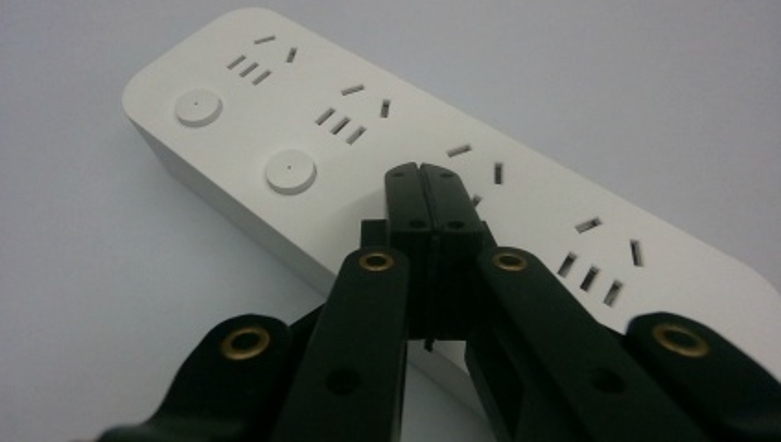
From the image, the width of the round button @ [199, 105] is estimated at 0.013 m.
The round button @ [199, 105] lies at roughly 0.127 m from the camera.
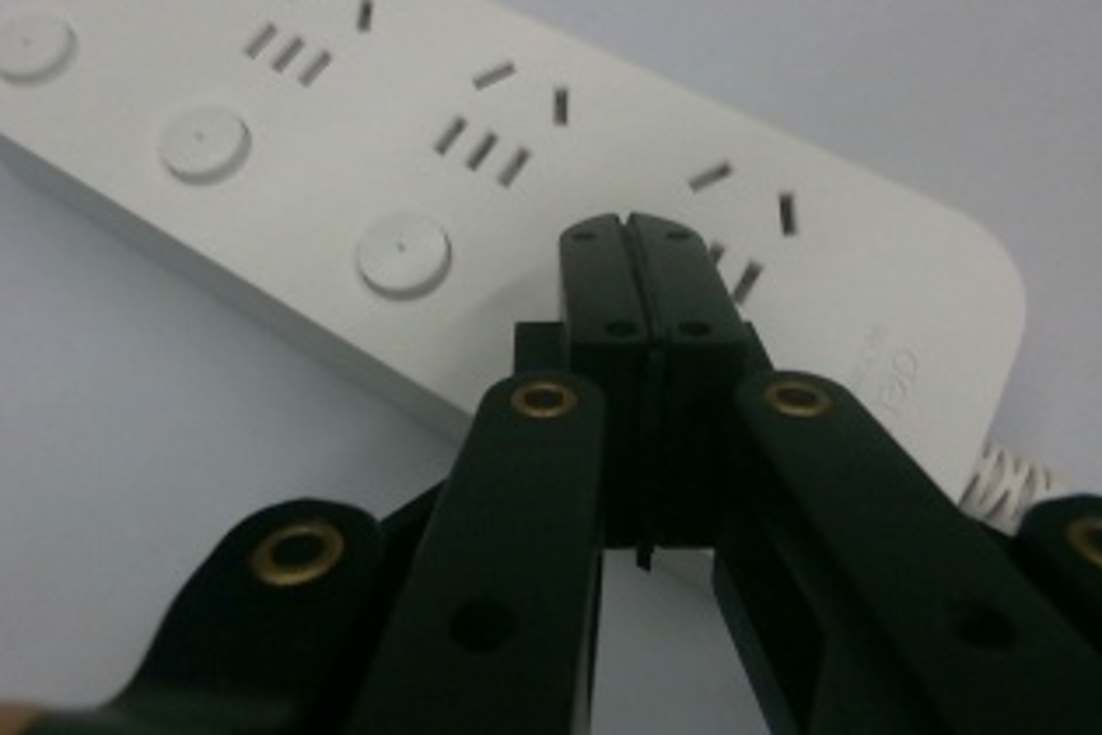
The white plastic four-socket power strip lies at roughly 0.129 m from the camera.
